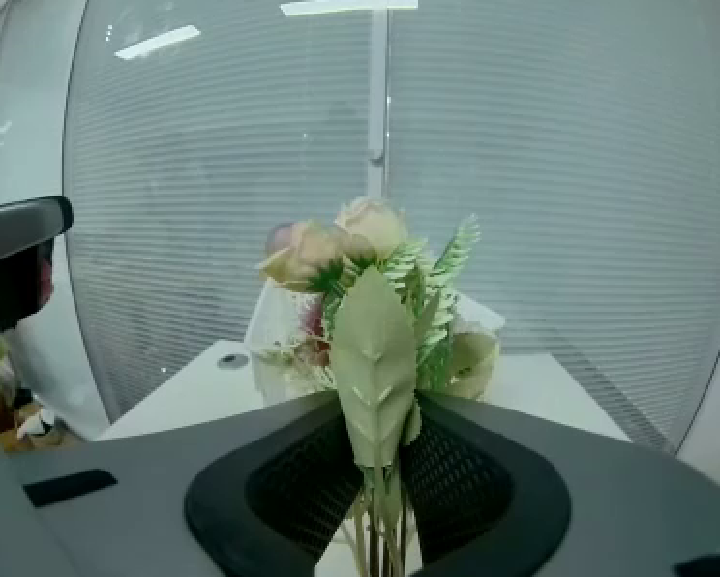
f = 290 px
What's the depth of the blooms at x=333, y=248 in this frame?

The depth is 0.117 m.

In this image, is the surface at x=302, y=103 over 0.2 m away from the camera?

yes

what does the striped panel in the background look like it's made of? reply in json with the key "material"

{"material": "glass"}

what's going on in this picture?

a gripper with dark textured fingers is at a bunch of pale flowers and green leaves, with a white table and a frosted, striped partition behind.

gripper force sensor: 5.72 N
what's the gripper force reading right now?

the gripper force sensor reads 5.72 N.

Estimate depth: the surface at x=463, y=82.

Around 0.474 m.

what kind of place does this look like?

indoors, maybe an office

